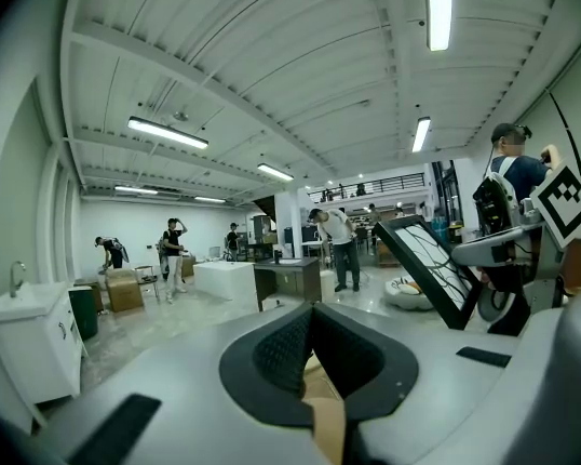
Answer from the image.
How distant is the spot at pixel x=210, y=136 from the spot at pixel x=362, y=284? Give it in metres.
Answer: 3.989 m
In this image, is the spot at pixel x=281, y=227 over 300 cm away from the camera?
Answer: yes
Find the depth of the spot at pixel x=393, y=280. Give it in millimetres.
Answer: 2152 mm
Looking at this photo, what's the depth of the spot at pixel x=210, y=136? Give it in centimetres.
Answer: 251.4 cm
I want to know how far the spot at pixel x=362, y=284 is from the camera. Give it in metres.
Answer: 2.997 m
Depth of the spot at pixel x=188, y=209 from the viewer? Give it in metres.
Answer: 5.362 m
